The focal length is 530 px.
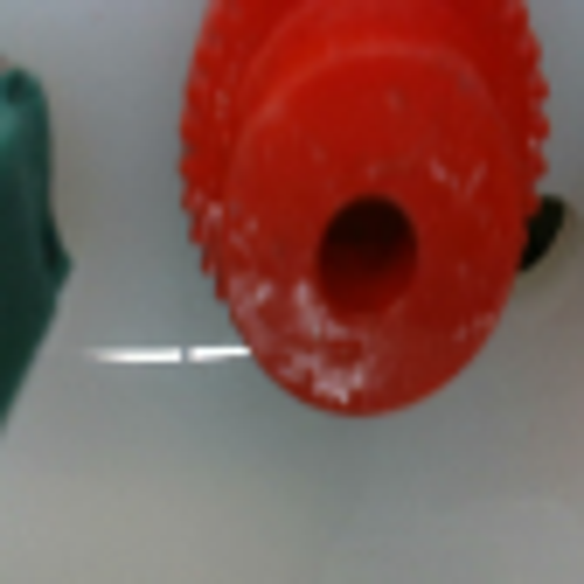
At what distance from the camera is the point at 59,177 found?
12.68 inches

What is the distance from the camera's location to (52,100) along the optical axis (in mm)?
303

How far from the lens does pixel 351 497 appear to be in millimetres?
368
